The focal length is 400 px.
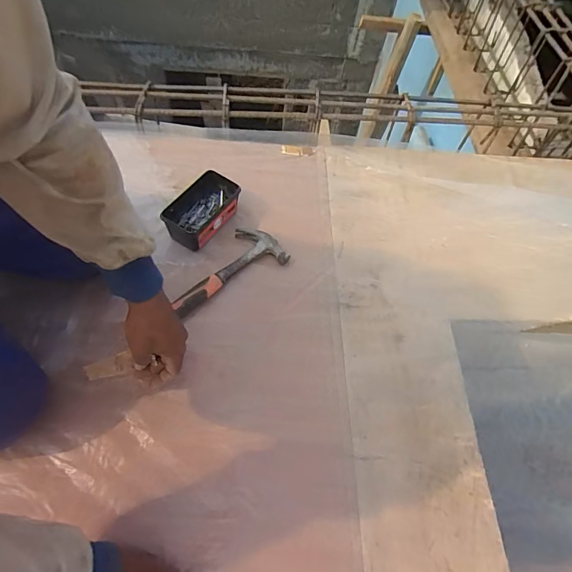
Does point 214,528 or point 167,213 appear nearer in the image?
point 214,528

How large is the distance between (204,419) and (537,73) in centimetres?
160.1

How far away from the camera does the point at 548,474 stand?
58.4 centimetres

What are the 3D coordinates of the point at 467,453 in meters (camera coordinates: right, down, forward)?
(0.273, 0.253, 0.607)

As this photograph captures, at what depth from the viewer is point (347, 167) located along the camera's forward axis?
86.5cm

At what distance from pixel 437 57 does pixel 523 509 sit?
1803 mm

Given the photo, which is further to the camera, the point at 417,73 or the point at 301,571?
the point at 417,73

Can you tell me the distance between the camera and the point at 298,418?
60.9 centimetres

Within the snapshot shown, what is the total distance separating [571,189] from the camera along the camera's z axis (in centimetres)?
83.8

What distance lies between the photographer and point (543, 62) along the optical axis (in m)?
1.467

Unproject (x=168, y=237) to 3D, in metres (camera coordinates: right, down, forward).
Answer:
(-0.219, -0.091, 0.748)

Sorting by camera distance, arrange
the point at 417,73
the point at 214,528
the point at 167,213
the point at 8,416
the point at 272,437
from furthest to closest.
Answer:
the point at 417,73, the point at 167,213, the point at 272,437, the point at 214,528, the point at 8,416

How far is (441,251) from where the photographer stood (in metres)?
0.771

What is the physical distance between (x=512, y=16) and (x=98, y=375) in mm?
1816

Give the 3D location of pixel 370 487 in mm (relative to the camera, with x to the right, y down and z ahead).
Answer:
(119, 284, 569)

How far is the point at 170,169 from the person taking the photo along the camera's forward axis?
815mm

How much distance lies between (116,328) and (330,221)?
1.428 ft

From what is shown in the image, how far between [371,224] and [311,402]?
375 millimetres

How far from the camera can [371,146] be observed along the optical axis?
2.960 ft

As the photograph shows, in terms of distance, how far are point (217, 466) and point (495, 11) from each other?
1887 mm

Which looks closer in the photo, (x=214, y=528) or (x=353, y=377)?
(x=214, y=528)

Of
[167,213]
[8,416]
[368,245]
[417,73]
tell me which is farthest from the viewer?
[417,73]

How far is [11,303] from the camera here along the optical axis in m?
0.639
